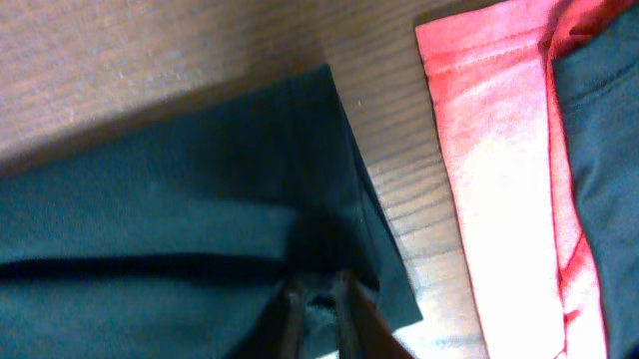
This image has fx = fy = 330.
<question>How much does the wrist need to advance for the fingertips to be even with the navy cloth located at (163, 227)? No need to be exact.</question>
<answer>About 4 cm along the axis.</answer>
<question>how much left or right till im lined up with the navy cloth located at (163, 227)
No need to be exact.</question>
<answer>6 cm left or so.</answer>
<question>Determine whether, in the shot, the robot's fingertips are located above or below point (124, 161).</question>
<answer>In the shot, the robot's fingertips are below point (124, 161).</answer>
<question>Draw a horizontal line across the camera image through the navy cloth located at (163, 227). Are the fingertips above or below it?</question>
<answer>In the camera image, the fingertips are below the navy cloth located at (163, 227).</answer>
